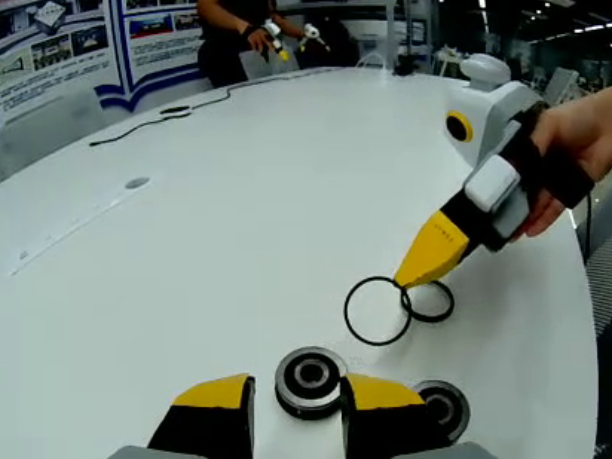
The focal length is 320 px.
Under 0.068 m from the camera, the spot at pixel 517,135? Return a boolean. false
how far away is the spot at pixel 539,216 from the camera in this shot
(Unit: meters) 0.182 m
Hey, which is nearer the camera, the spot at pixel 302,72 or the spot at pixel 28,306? the spot at pixel 28,306
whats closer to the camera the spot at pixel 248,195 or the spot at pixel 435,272 the spot at pixel 435,272
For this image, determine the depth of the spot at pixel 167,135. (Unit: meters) 0.647 m
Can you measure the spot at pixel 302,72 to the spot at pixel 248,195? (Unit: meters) 1.286 m
